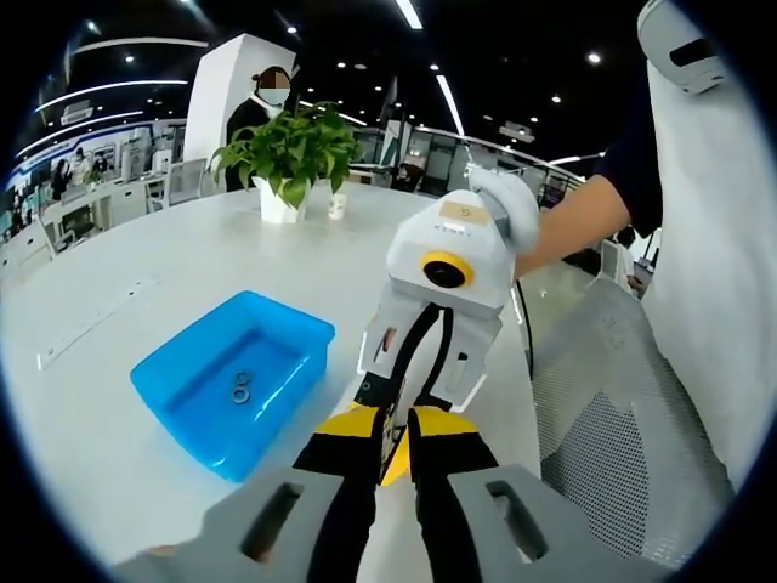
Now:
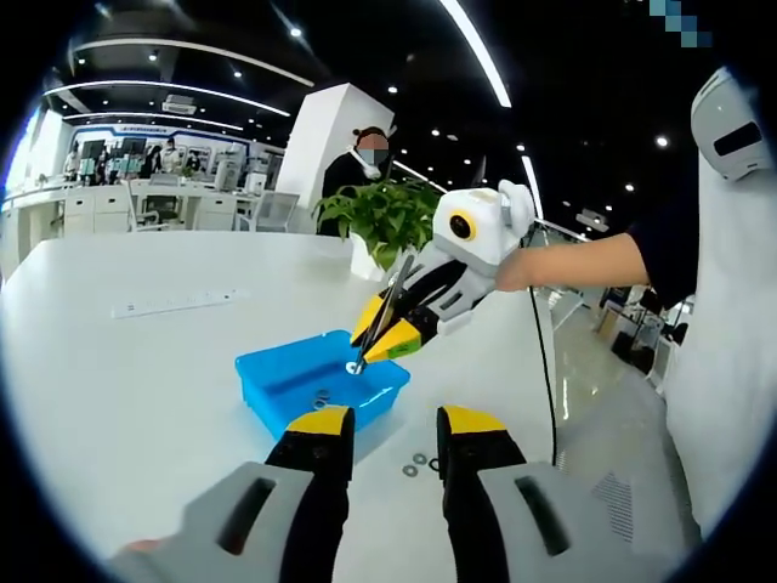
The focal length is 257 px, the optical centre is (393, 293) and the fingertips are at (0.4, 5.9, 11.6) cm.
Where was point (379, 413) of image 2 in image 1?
[314, 382]
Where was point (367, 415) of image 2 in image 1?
[300, 388]
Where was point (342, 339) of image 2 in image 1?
[250, 301]
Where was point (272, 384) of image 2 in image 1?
[178, 389]
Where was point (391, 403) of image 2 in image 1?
[323, 367]
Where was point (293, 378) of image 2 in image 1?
[203, 370]
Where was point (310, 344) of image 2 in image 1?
[213, 320]
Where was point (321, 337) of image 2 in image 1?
[221, 307]
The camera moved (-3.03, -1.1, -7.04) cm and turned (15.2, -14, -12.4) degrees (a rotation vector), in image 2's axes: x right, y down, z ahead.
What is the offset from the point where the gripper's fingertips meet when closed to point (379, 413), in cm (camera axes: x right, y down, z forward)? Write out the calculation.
Match in image 1: (314, 382)
Lens distortion: too large to triangulate
Depth by eye ≈ 27.6 cm
Right of the camera ≈ -1.7 cm
Down from the camera ≈ 14.0 cm
Offset = (right, down, depth) - fingertips = (-1.7, 14.0, 27.6) - (0.4, 5.9, 11.6) = (-2.1, 8.1, 16.0) cm
Is that point where the fingertips would close? no
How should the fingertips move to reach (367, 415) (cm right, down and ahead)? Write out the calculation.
Match in image 1: (300, 388)
Lens distortion: too large to triangulate
Depth by eye ≈ 25.0 cm
Right of the camera ≈ -2.8 cm
Down from the camera ≈ 13.0 cm
Offset = (right, down, depth) - fingertips = (-2.8, 13.0, 25.0) - (0.4, 5.9, 11.6) = (-3.2, 7.1, 13.4) cm
Is that point where the fingertips would close? no
